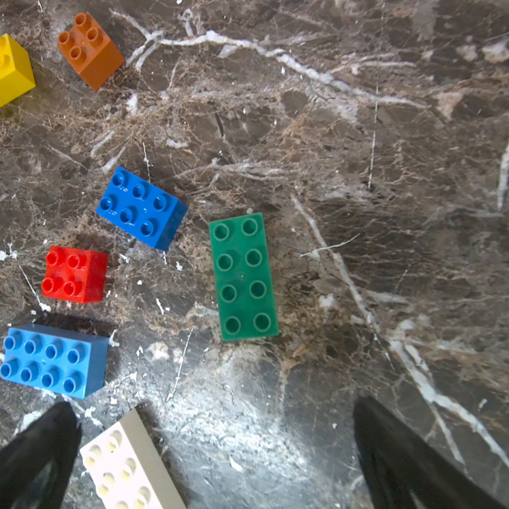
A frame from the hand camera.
To bring the end blue brick at <144, 211> over to the orange brick at <88, 48>, does the robot need to move it down or up in the image? Return JSON.
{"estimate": "up"}
Is the end blue brick at <144, 211> too wide for fingers limited to a 1.5 cm opening? Return JSON.
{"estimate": true}
which way would the orange brick at <88, 48> have to go, left or right, to be in the middle of the frame horizontally? Return JSON.
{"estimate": "right"}
